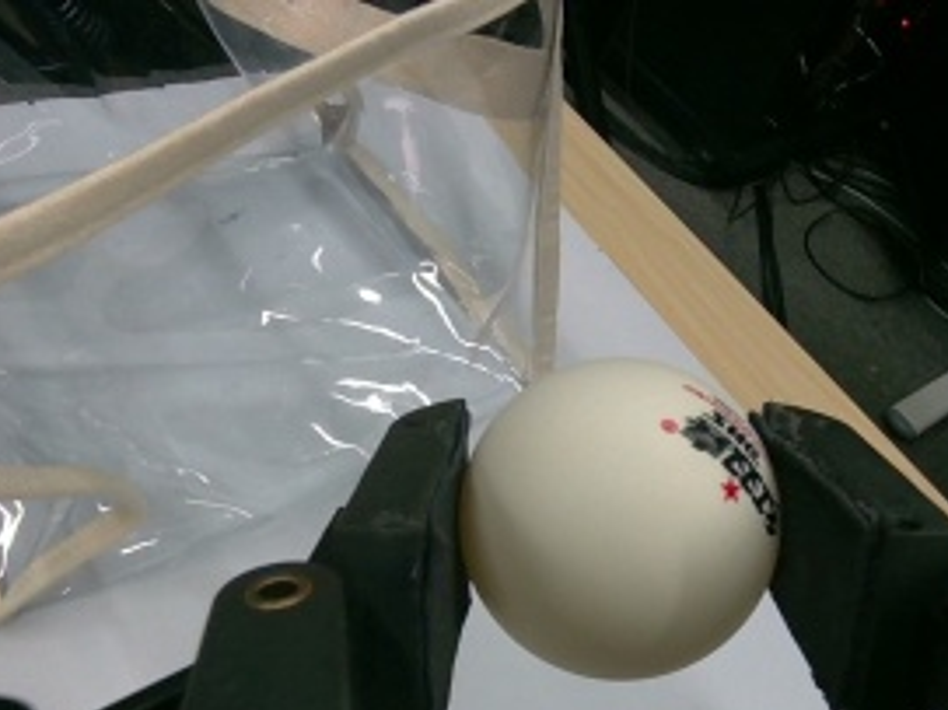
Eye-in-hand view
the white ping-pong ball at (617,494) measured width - 0.035 m.
